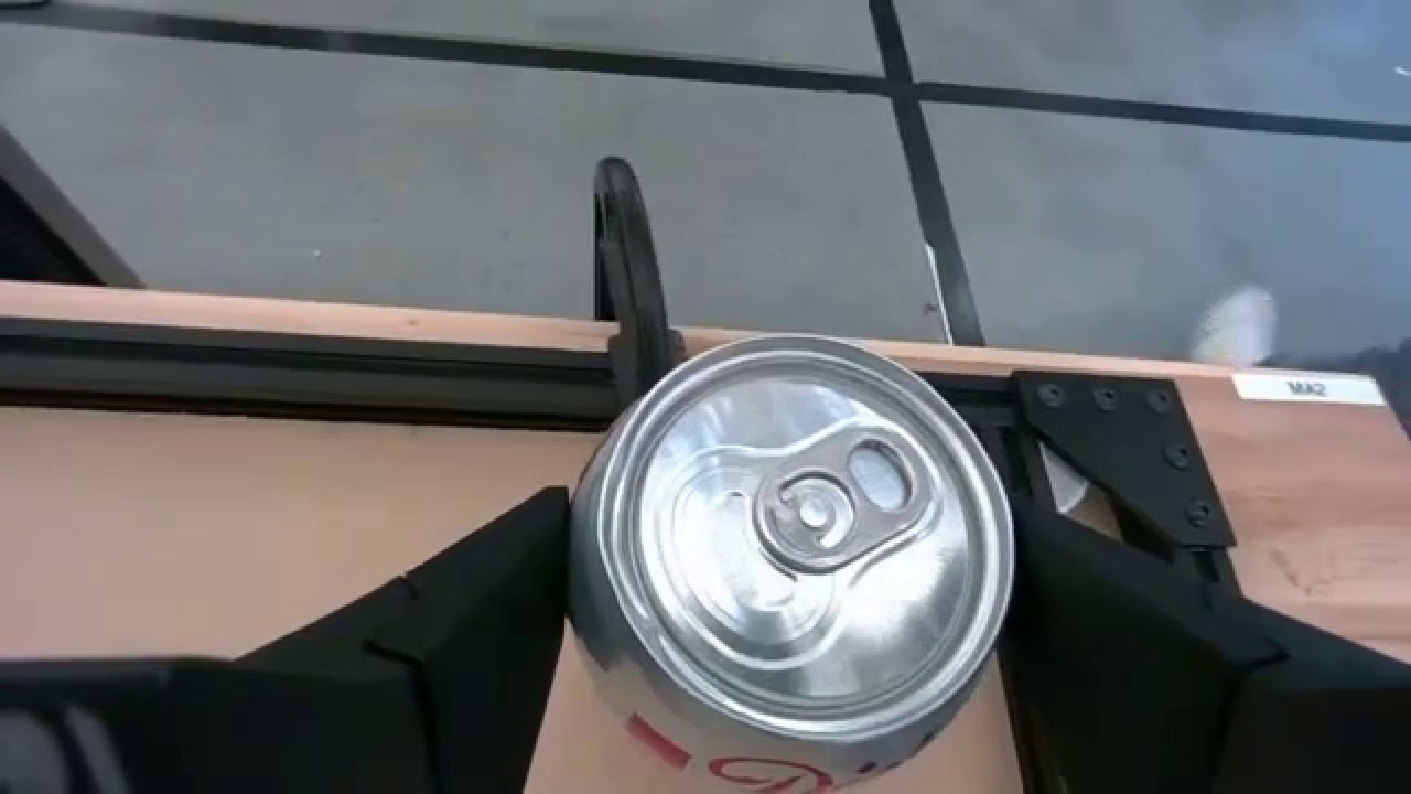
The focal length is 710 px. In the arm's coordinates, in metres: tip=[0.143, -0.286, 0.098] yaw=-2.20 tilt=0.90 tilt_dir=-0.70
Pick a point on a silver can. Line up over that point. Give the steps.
Silver can: pixel (790, 581)
Spot straight below the gripper: (780, 526)
Gap right in the picture ≈ -0.001 m
Gap up in the picture ≈ -0.013 m
Picture right, in the arm's axes = (cos(yaw), sin(yaw)) = (cos(-2.20), sin(-2.20)) = (-0.589, -0.808)
Picture up, in the arm's axes = (-sin(yaw), cos(yaw)) = (0.808, -0.589)
Move = gap right · picture right + gap up · picture up = -0.001 · (-0.589, -0.808) + (-0.013) · (0.808, -0.589) = (-0.010, 0.008) m
New position = tip + move = (0.143, -0.286) + (-0.010, 0.008) = (0.133, -0.278) m
Distance to move = √((-0.010)² + 0.008²) = 0.013 m
Already lined up (within 0.02 m)? 0.013 < 0.02, so yes
